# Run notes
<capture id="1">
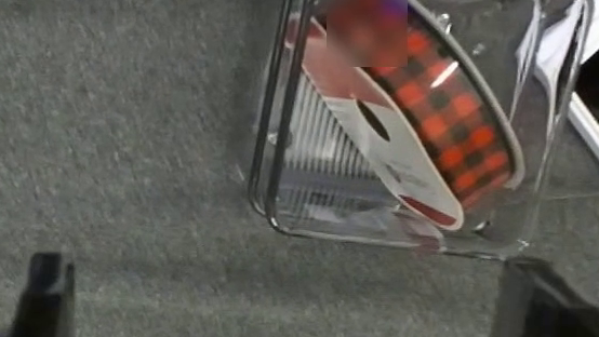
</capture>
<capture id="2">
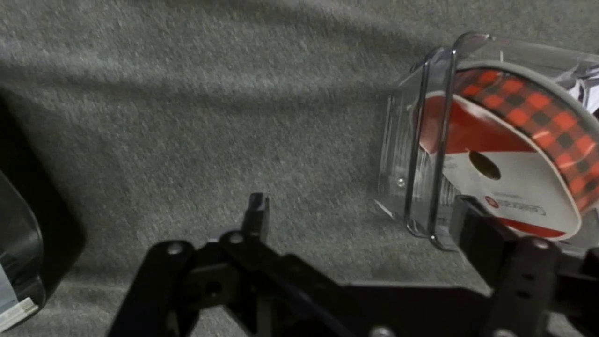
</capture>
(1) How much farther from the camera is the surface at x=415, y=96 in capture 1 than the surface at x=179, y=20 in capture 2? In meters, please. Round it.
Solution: 0.04
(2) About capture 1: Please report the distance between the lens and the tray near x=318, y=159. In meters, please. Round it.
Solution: 0.31
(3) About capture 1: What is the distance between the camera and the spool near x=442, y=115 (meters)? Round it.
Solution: 0.27
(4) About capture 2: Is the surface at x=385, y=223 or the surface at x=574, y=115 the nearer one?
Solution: surface at x=574, y=115
